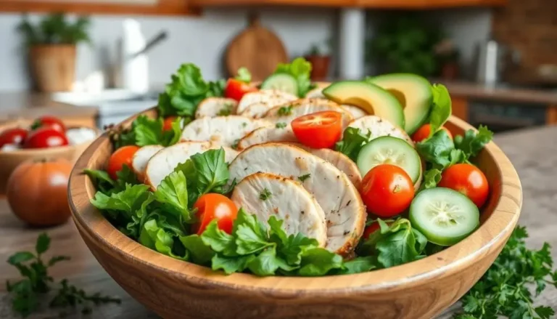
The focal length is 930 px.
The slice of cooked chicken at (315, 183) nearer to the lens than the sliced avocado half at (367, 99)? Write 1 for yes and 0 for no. 1
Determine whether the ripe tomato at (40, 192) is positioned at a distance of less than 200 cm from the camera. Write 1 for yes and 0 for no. 1
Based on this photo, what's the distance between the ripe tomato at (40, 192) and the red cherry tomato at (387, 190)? Just about 338 mm.
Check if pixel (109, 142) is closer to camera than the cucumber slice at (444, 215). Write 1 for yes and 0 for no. 0
